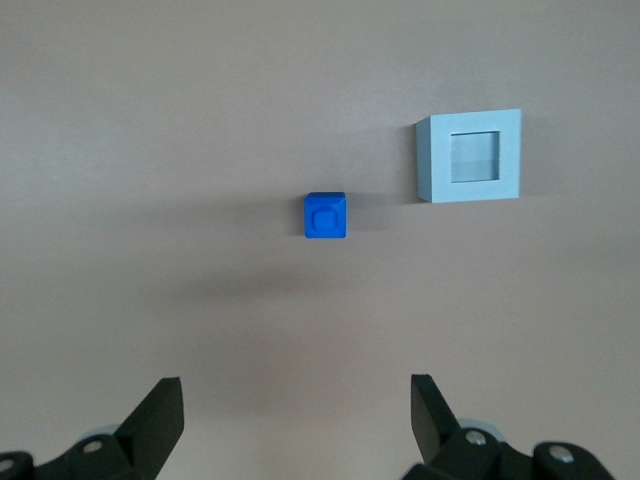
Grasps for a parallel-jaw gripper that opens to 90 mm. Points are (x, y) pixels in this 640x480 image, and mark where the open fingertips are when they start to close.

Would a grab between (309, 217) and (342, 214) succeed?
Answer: No

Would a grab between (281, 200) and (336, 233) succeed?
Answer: No

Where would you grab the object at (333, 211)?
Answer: [[297, 216], [354, 215]]

